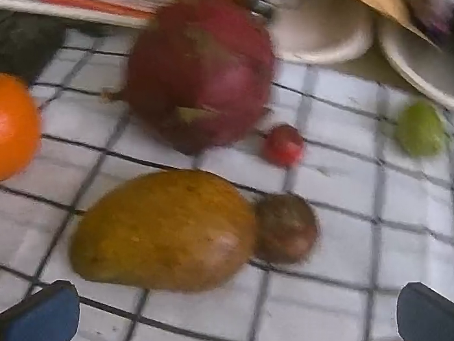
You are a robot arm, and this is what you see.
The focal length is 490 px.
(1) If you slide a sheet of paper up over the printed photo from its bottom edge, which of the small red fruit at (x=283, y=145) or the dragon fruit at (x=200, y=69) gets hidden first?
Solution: the small red fruit
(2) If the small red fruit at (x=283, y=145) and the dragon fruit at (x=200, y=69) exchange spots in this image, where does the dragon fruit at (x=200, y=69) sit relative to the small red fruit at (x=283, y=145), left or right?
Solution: right
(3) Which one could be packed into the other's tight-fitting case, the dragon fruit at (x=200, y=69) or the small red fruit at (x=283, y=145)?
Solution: the small red fruit
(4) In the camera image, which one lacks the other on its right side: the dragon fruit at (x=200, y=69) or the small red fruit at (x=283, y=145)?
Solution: the small red fruit
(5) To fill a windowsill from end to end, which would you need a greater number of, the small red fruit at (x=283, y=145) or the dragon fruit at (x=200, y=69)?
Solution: the small red fruit
